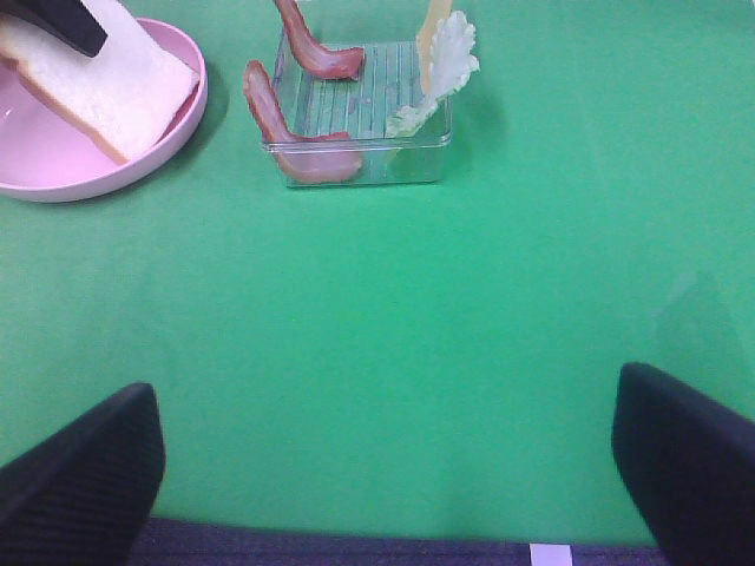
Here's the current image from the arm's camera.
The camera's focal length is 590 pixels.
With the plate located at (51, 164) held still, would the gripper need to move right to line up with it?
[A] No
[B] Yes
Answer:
A
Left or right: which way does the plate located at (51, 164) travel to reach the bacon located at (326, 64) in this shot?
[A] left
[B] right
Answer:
B
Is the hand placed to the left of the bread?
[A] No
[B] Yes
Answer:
A
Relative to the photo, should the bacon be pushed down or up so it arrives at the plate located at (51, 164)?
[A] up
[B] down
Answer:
B
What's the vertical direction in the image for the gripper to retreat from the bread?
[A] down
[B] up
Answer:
A
